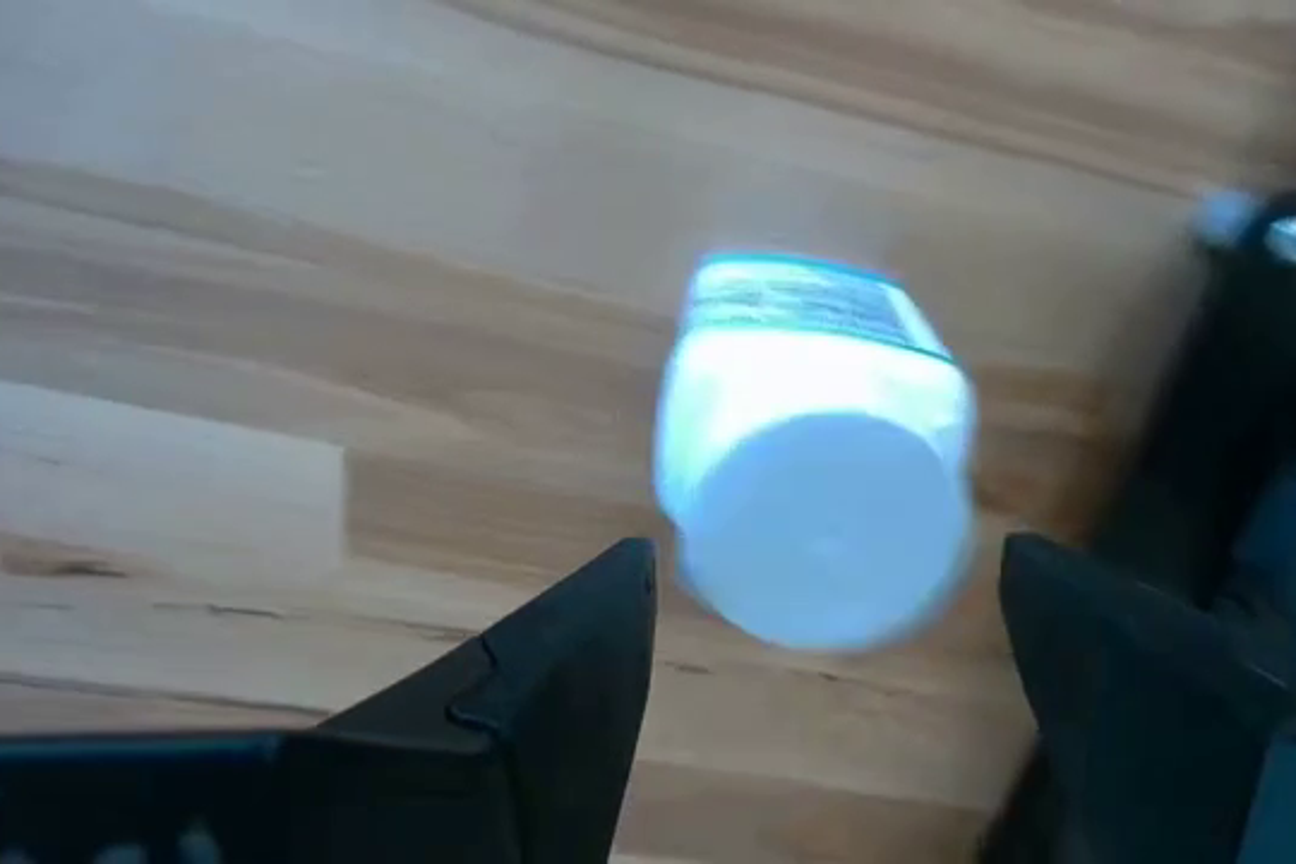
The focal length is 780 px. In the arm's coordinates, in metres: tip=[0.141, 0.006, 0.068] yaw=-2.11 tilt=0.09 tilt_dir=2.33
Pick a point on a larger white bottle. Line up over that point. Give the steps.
Larger white bottle: pixel (822, 483)
Spot straight below the gripper: (839, 568)
Gap right in the picture: about -0.004 m
Gap up in the picture: about 0.014 m
Picture right, in the arm's axes = (cos(yaw), sin(yaw)) = (cos(-2.11), sin(-2.11)) = (-0.513, -0.858)
Picture up, in the arm's axes = (-sin(yaw), cos(yaw)) = (0.858, -0.513)
Move = gap right * picture right + gap up * picture up = -0.004 * (-0.513, -0.858) + 0.014 * (0.858, -0.513) = (0.014, -0.004) m
New position = tip + move = (0.141, 0.006) + (0.014, -0.004) = (0.155, 0.002) m
Length of the move = sqrt(0.014^2 + (-0.004)^2) = 0.015 m
Lined up already (within 0.02 m)? 0.015 < 0.02, so yes
